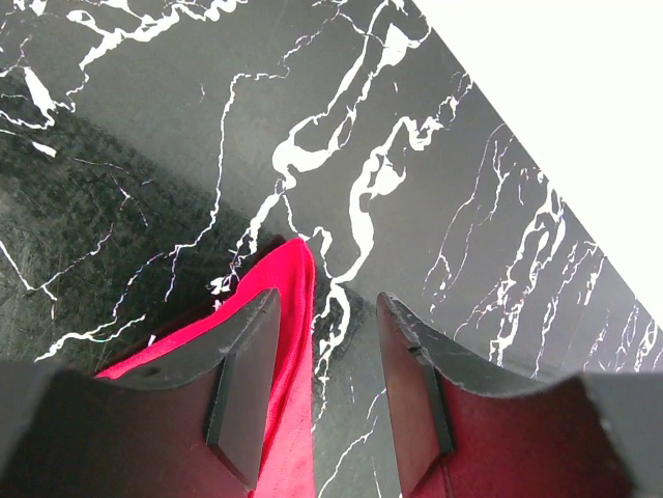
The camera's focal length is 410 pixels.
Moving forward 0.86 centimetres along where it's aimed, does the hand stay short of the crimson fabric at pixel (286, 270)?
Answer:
Yes.
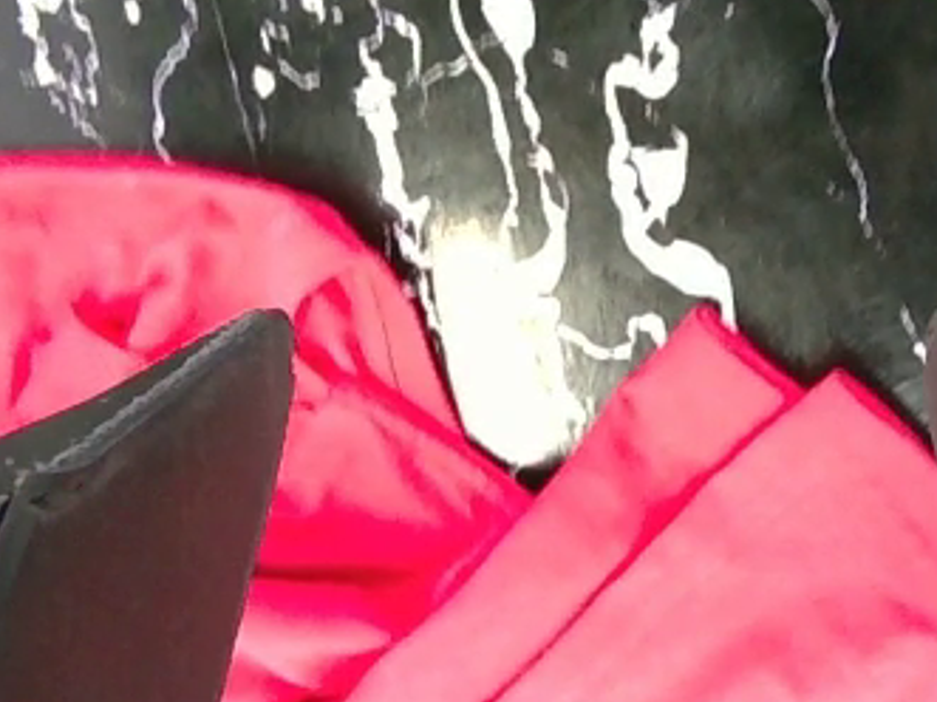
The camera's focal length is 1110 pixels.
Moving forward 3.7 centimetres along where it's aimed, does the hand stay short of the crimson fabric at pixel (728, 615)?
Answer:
No.
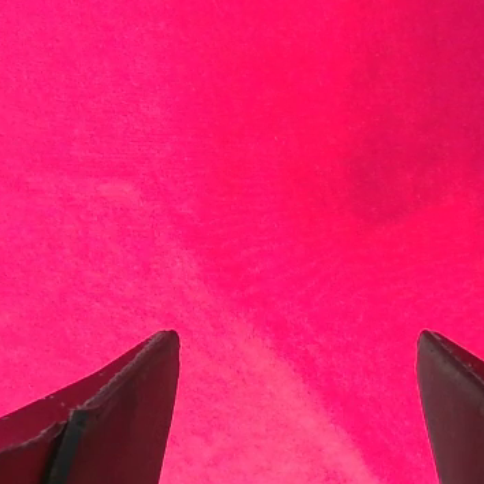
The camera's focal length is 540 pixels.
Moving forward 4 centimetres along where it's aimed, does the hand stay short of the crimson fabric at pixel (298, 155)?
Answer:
Yes.
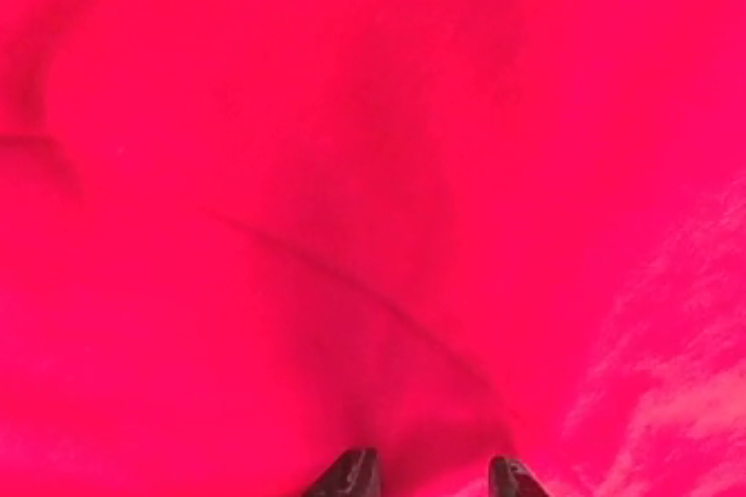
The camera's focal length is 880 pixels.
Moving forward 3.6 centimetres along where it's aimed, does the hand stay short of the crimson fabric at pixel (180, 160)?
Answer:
No.
